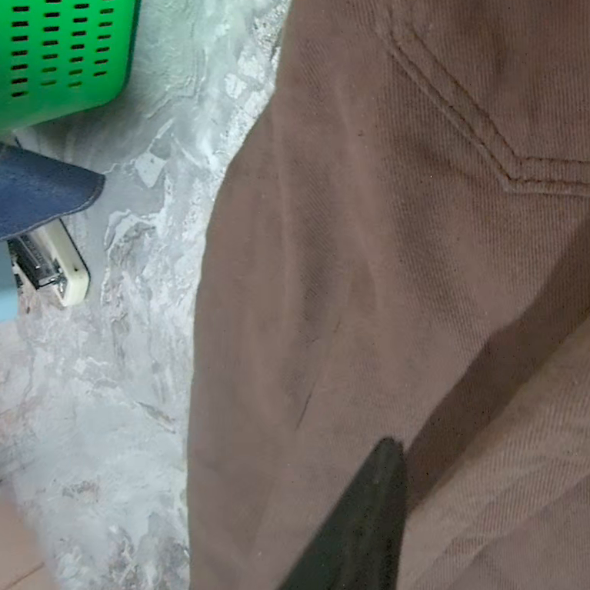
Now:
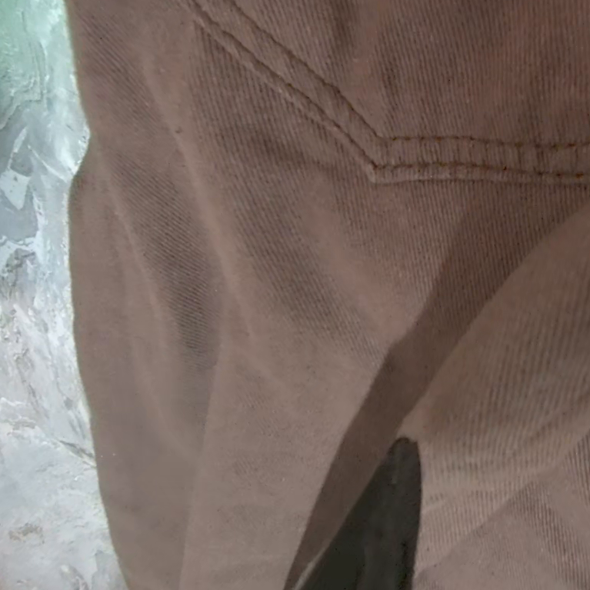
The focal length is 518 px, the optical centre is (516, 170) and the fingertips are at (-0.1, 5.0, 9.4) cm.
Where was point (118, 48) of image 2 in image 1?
[318, 66]
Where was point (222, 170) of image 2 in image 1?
[390, 169]
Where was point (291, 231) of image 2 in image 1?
[430, 224]
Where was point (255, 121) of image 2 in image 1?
[419, 133]
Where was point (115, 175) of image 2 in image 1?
[286, 165]
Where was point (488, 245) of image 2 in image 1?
out of view
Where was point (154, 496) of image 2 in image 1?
[235, 457]
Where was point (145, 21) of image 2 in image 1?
[347, 47]
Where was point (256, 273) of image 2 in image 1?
[398, 256]
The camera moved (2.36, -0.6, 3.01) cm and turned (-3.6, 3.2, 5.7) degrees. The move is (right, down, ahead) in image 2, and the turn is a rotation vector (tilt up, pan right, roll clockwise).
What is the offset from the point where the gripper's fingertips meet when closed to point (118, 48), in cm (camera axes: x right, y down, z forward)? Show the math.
Match in image 1: (318, 66)
Lens distortion: small
Corrected for the turn = (318, 66) rotated by (3.6, -3.2, -5.7) degrees = (270, 51)
Parallax in x = 270 − 118 = 152 px
Pixels from centre = 270 − 516 = -246 px
Depth = (focal length × move right − pixels from centre × move ahead) / parallax = (518 × 2.36 − (-246) × 3.01) / 152 = (1222.48 − (-740.46)) / 152 = 1962.94 / 152 = 12.9 cm
Right of the camera ≈ -9.9 cm
Down from the camera ≈ -2.8 cm
From the fingertips = (right, down, depth) − fingertips = (-9.9, -2.8, 12.9) − (-0.1, 5.0, 9.4) = (-9.8, -7.8, 3.5) cm
Would the fingertips close on that exact spot? no
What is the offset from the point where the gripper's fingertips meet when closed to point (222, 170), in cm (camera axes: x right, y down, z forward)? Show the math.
Match in image 1: (390, 169)
Lens distortion: small
Corrected for the turn = (390, 169) rotated by (3.6, -3.2, -5.7) degrees = (358, 150)
Parallax in x = 358 − 222 = 136 px
Pixels from centre = 358 − 516 = -158 px
Depth = (focal length × move right − pixels from centre × move ahead) / parallax = (518 × 2.36 − (-158) × 3.01) / 136 = (1222.48 − (-475.58)) / 136 = 1698.06 / 136 = 12.5 cm
Right of the camera = (x − centre x) × depth / focal length = (222 − 516) × 12.5 / 518 = -7.1 cm
Down from the camera = (y − centre y) × depth / focal length = (170 − 170) × 12.5 / 518 = 0.0 cm
From the fingertips = (right, down, depth) − fingertips = (-7.1, 0.0, 12.5) − (-0.1, 5.0, 9.4) = (-7.0, -5.0, 3.1) cm
Would the fingertips close on that exact spot? no
